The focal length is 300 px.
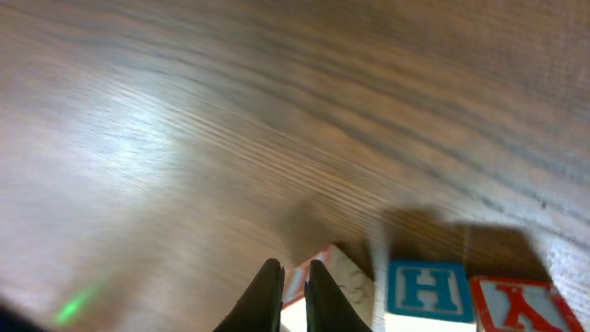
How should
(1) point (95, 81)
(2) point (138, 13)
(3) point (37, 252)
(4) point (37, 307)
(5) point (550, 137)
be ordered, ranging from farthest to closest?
(4) point (37, 307), (3) point (37, 252), (1) point (95, 81), (2) point (138, 13), (5) point (550, 137)

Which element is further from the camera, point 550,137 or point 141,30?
point 141,30

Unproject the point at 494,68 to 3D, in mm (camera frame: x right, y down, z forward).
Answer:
(65, -31, 95)

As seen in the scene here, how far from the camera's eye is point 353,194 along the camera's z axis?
12.8 centimetres

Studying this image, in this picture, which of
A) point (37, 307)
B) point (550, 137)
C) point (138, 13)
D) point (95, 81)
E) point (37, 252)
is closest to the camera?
point (550, 137)

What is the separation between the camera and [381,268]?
140mm

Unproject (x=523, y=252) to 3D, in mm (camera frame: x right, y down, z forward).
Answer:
(90, 34, 116)

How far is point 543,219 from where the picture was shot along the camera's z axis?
0.109 m

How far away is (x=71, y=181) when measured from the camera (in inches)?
7.35

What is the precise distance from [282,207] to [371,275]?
0.054m

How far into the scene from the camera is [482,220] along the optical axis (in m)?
0.116

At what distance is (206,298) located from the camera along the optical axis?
0.629 feet

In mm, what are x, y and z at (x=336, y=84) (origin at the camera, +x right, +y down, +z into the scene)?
(16, -30, 112)

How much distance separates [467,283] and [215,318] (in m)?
0.155

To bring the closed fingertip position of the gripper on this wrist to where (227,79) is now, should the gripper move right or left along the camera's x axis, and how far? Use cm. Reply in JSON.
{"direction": "left", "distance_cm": 2.7}

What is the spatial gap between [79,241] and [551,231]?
0.269m

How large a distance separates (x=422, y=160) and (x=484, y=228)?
0.037 metres

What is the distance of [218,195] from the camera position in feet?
0.501

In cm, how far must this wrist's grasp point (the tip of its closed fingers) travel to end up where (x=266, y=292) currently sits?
2.6

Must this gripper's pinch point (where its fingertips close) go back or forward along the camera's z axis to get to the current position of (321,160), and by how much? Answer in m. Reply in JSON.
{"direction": "forward", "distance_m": 0.032}

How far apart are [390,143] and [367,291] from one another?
0.071 meters

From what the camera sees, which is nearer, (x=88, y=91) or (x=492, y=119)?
(x=492, y=119)

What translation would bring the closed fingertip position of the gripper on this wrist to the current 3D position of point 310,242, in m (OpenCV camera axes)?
(0.009, 0.003, 0.051)

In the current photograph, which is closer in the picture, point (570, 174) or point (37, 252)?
point (570, 174)

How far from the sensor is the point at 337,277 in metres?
0.129

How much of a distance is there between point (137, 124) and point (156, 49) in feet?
0.135

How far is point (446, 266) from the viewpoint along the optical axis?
0.126m
